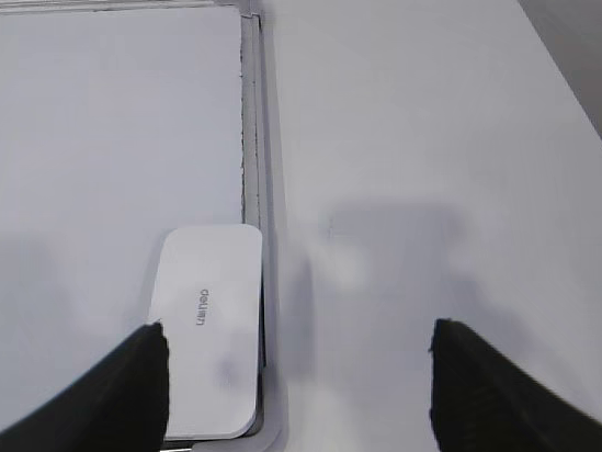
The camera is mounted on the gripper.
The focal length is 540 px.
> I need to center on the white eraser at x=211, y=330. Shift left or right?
Left
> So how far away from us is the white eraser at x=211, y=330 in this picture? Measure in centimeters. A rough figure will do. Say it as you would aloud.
Twenty-nine centimetres
